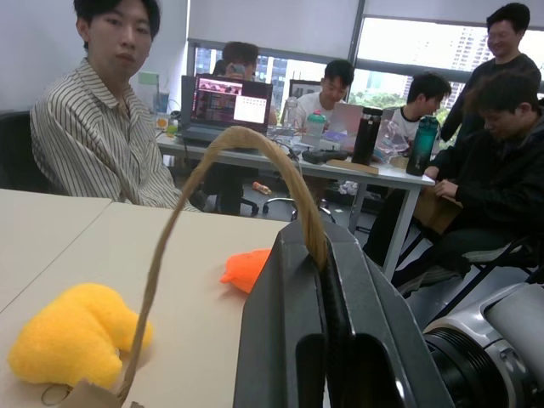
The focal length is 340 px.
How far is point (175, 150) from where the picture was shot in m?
1.15

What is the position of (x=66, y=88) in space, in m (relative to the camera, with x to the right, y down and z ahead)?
(-0.583, -0.345, 0.956)

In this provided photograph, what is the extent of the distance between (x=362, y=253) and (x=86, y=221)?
24.58 inches

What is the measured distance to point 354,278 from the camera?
66 mm

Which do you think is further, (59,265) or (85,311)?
(59,265)

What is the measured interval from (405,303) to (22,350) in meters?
0.35

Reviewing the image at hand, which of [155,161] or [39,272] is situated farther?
[155,161]

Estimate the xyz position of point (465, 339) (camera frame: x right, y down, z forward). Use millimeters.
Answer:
(131, 88, 222)

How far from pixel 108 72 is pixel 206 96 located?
41.1 centimetres

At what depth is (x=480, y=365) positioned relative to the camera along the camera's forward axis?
0.691 feet

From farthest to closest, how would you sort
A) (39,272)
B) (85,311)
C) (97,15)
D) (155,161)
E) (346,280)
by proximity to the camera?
(155,161) → (97,15) → (39,272) → (85,311) → (346,280)

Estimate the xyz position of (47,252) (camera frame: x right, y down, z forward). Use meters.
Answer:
(-0.330, 0.065, 0.495)

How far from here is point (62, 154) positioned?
97.6 centimetres

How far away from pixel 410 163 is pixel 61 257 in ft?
3.70

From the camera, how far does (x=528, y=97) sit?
1087 millimetres

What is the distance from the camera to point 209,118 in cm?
127.7

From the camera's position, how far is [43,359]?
0.29 metres

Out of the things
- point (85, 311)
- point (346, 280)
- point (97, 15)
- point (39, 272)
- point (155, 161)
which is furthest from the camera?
point (155, 161)

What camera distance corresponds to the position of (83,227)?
0.57 m

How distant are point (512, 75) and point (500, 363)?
1.23 m

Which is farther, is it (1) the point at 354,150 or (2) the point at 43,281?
(1) the point at 354,150

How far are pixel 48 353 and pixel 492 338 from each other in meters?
0.35

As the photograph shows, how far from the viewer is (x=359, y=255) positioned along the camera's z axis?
0.07 m
